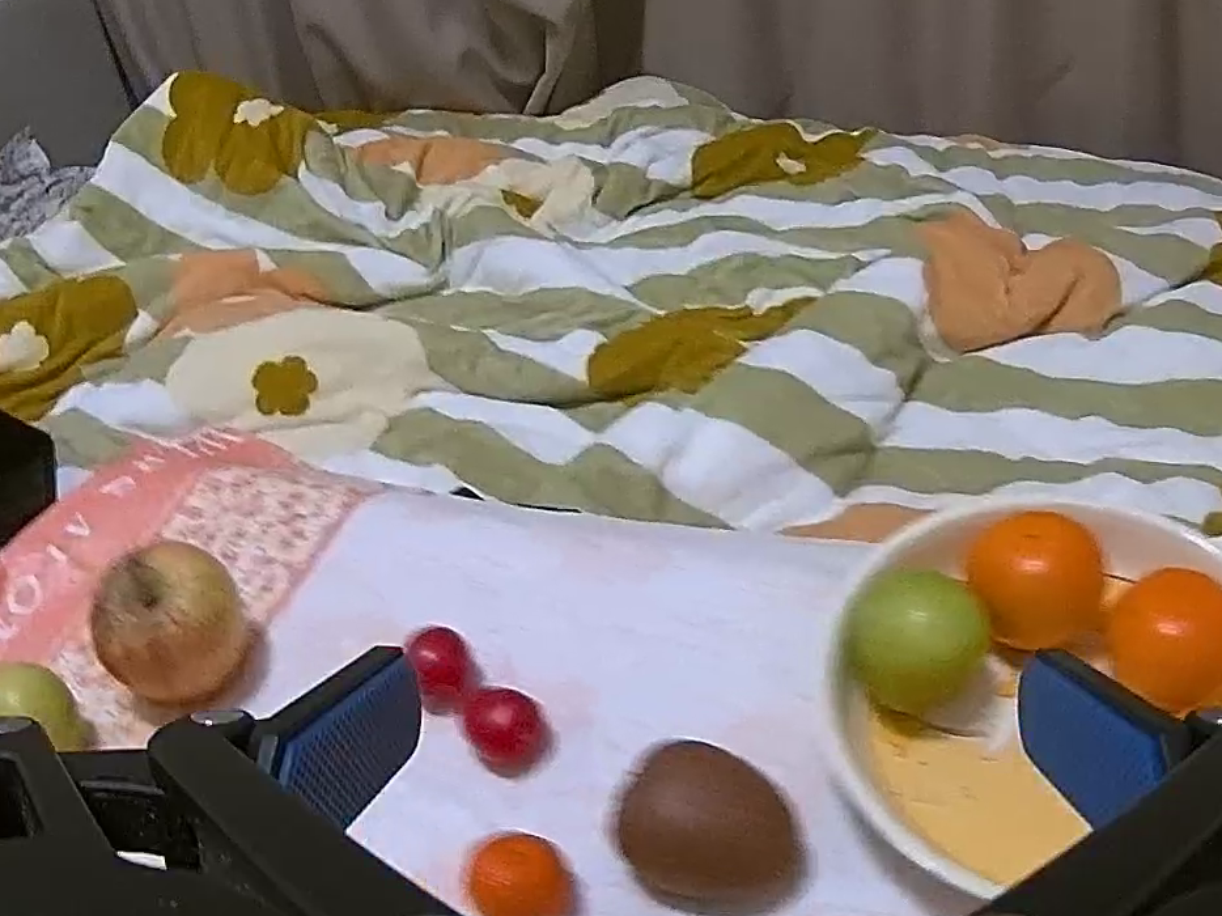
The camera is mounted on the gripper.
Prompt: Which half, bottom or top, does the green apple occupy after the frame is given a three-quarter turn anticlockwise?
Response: bottom

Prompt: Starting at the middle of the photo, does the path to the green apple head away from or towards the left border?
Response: away from

